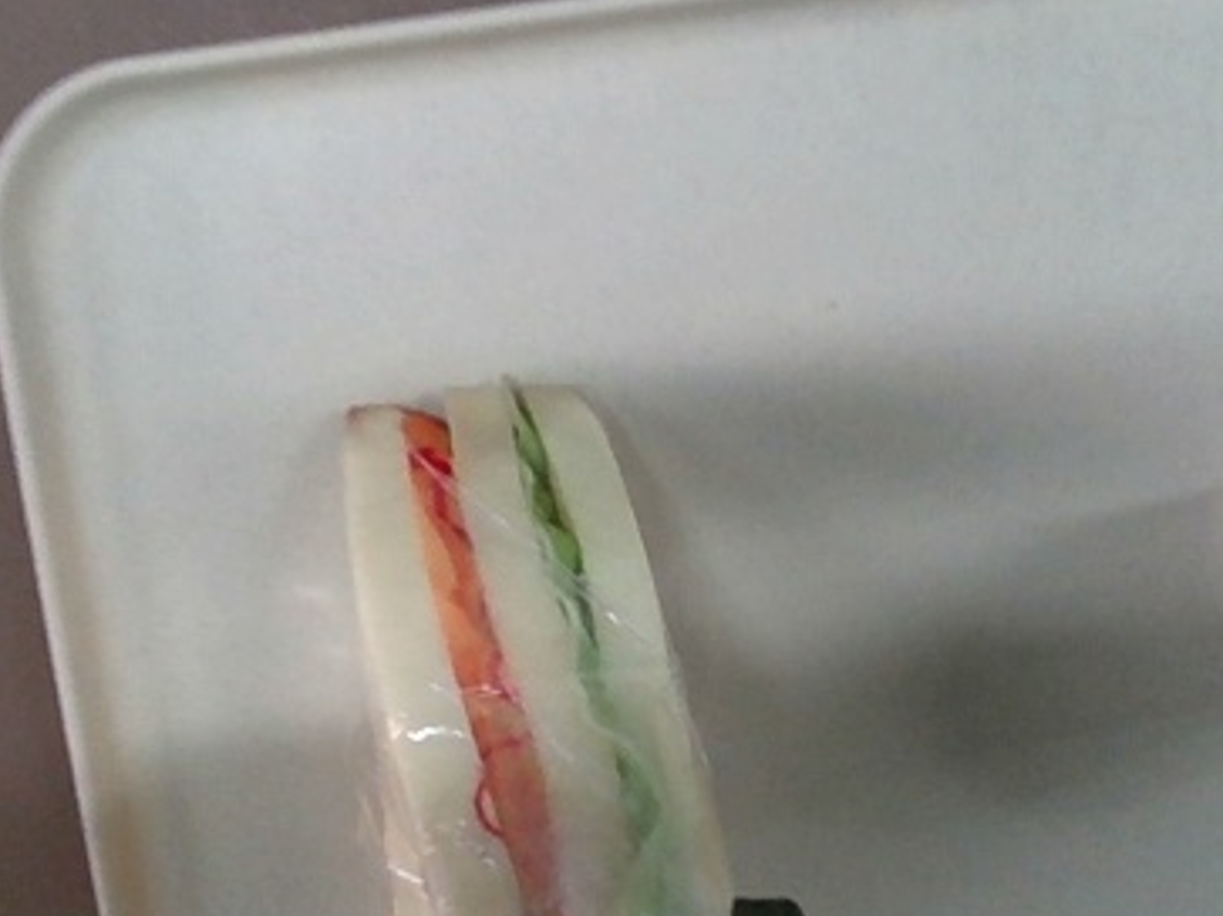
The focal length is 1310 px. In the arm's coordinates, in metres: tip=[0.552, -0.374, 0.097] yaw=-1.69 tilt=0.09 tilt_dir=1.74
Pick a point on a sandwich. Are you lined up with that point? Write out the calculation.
Sandwich: pixel (540, 796)
Going straight down, the gripper lands at: (374, 743)
Gap right in the picture ~ 0.025 m
Gap up in the picture ~ -0.004 m
Picture right, in the arm's axes = (cos(yaw), sin(yaw)) = (cos(-1.69), sin(-1.69)) = (-0.119, -0.993)
Picture up, in the arm's axes = (-sin(yaw), cos(yaw)) = (0.993, -0.119)
Move = gap right * picture right + gap up * picture up = 0.025 * (-0.119, -0.993) + (-0.004) * (0.993, -0.119) = (-0.007, -0.024) m
Target = tip + move = (0.552, -0.374) + (-0.007, -0.024) = (0.545, -0.398) m
Distance to move = sqrt((-0.007)**2 + (-0.024)**2) = 0.025 m
Lined up (within 0.02 m)? 0.025 >= 0.02, so no
